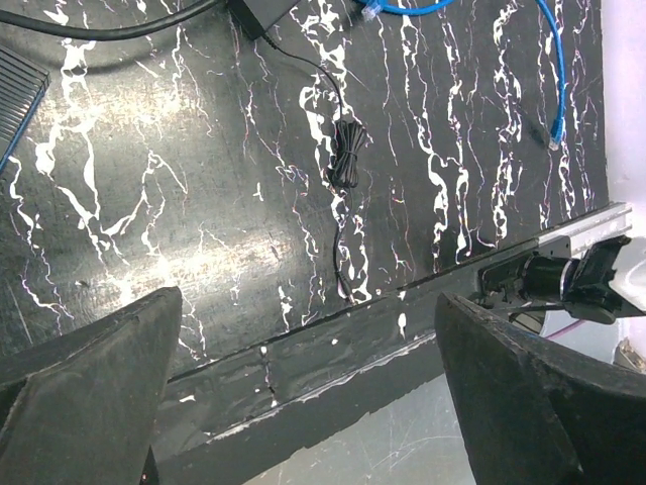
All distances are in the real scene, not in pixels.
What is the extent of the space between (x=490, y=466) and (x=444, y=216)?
0.42m

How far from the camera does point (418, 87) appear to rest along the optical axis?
1.539 feet

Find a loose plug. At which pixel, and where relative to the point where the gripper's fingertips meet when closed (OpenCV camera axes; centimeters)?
[554,131], offset (31.5, -16.7, 43.9)

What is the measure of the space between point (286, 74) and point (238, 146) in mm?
79

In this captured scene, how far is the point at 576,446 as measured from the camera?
0.07 metres

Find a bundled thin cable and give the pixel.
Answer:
[347,167]

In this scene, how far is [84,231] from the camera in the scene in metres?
0.31

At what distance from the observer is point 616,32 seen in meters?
0.68

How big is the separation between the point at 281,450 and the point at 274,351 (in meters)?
0.10

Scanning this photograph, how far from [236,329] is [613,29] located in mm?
721

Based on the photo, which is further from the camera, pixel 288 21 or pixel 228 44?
pixel 288 21

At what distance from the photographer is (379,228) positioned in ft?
1.49

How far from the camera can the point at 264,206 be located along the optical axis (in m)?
0.38

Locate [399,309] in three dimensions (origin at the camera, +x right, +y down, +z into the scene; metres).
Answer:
(0.084, 0.074, 0.485)

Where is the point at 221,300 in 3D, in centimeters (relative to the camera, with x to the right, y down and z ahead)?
(-8.6, 4.9, 36.8)

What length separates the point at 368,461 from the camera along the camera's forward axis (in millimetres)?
475

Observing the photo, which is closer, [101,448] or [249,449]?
[101,448]

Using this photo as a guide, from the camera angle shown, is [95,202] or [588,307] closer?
[95,202]

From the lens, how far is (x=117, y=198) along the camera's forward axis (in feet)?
1.04
